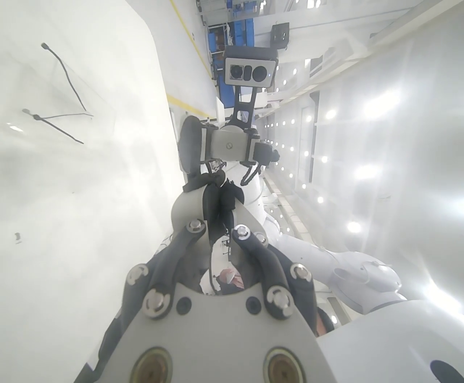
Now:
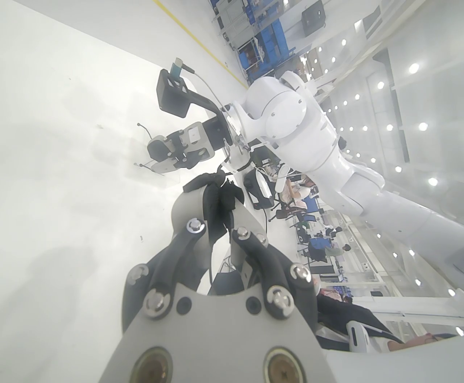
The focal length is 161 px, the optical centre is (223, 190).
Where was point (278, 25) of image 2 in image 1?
[251, 24]
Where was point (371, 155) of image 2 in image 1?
[290, 171]
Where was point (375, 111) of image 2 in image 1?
[301, 138]
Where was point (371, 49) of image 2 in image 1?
[310, 87]
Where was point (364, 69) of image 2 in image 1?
[302, 101]
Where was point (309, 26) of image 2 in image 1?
[275, 42]
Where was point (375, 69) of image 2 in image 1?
[308, 104]
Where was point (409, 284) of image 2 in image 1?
hidden
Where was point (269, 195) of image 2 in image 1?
hidden
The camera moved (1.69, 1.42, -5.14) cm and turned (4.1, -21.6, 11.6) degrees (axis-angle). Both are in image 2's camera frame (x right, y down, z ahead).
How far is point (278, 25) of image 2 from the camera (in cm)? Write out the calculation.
In image 1: (251, 24)
Lens distortion: small
Without the rotation = (251, 24) rotated by (-4.1, 21.6, -11.6) degrees = (279, 23)
Parallax in y = 23 - 25 = -2 px, too small to triangulate
Estimated depth ≈ 436.0 cm
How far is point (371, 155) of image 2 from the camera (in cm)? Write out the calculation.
In image 1: (290, 171)
Lens distortion: small
Without the rotation = (290, 171) rotated by (-4.1, 21.6, -11.6) degrees = (371, 155)
Parallax in x = 371 - 371 = 0 px, too small to triangulate
Estimated depth ≈ 522.0 cm
